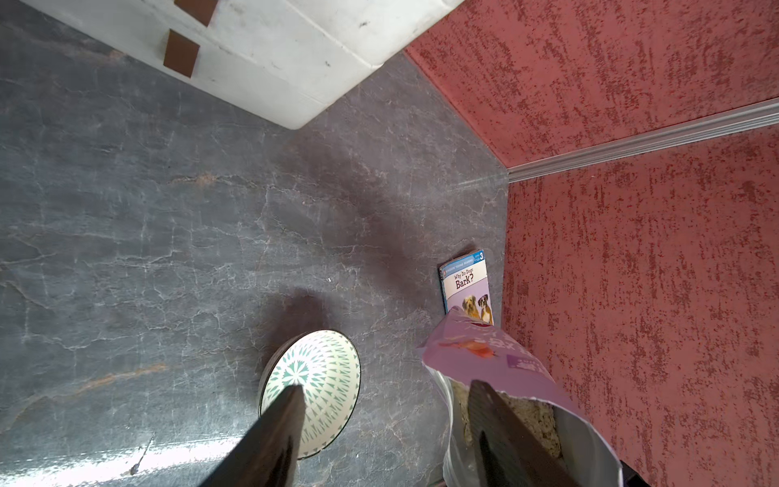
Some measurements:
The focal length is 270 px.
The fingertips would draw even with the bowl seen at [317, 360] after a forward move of 17.5cm.
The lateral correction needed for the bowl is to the left.
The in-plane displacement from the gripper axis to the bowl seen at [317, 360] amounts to 8.3cm left and 18.5cm down.
